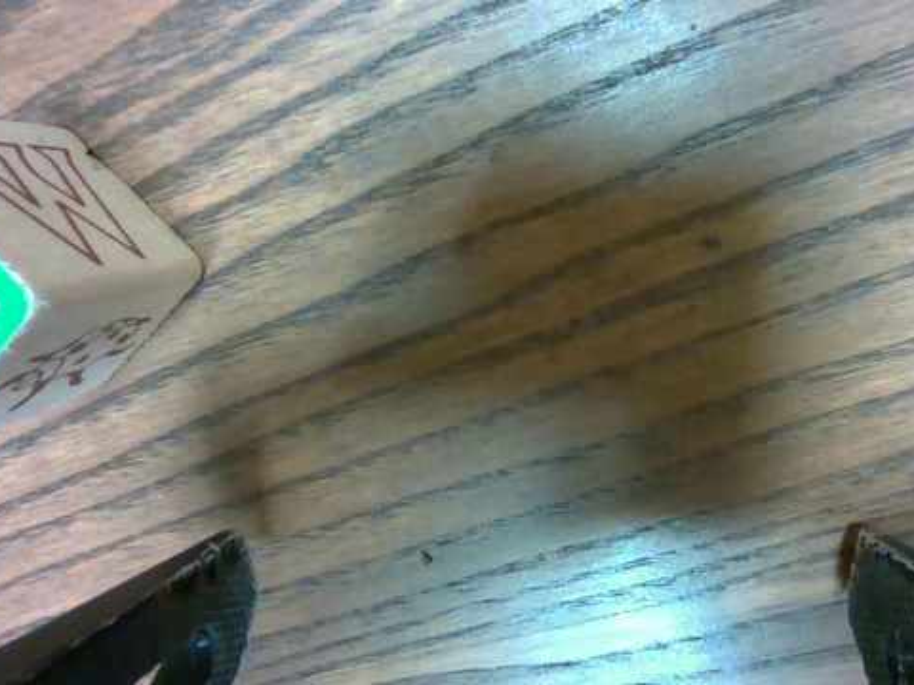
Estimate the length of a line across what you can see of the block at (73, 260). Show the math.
Real size ≈ 3.9 cm
Endpoints: (73, 136), (73, 396)
Apparent size = 396 − 136 = 260 px
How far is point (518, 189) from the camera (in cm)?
9.0
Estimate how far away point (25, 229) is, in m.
0.072
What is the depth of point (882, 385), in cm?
9.3
